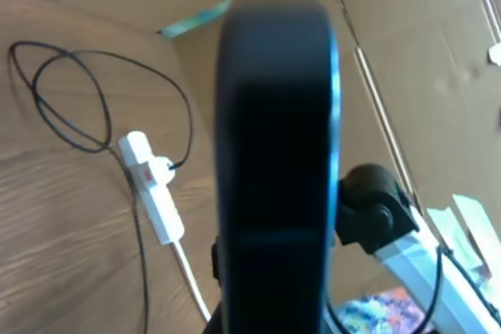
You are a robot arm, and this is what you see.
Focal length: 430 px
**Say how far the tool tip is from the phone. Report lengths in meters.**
0.056 m

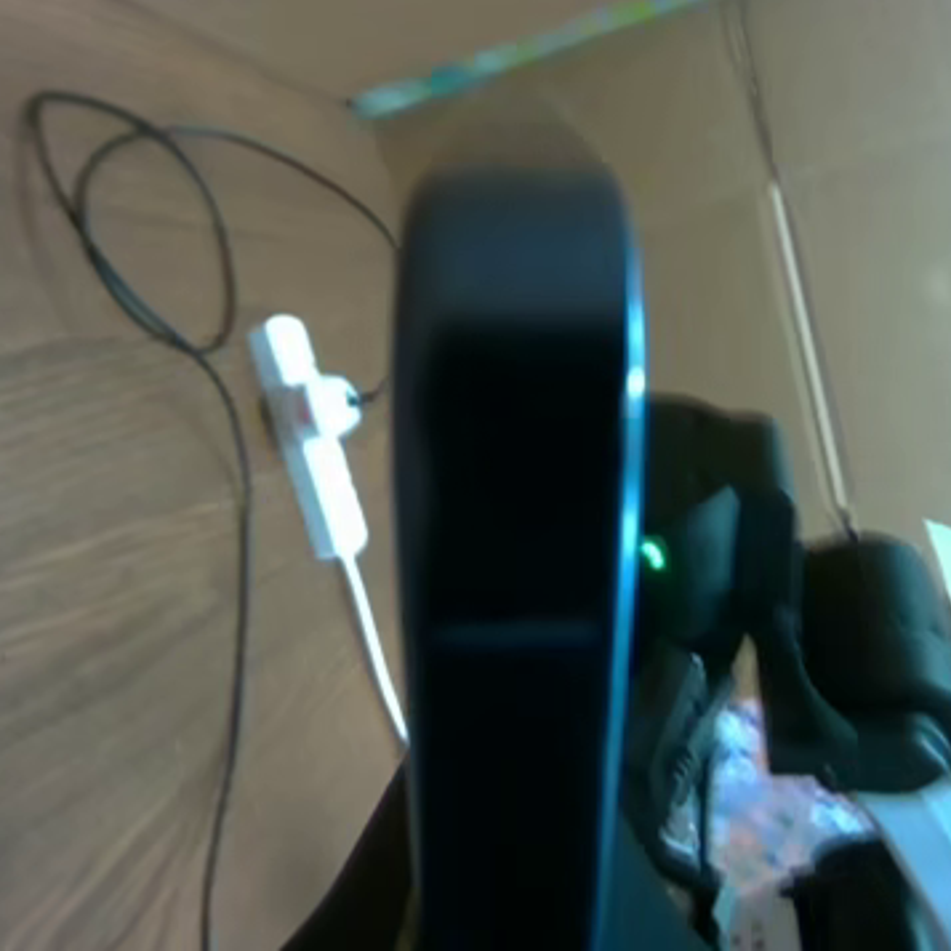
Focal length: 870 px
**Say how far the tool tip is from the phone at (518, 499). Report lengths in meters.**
0.056 m

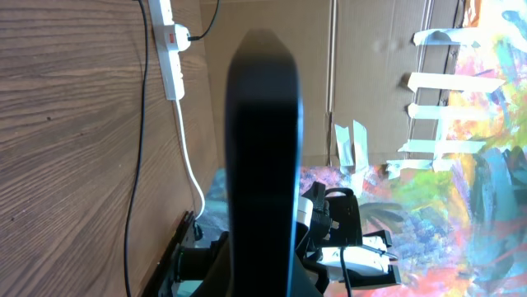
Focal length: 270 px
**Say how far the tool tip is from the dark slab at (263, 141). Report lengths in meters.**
0.058 m

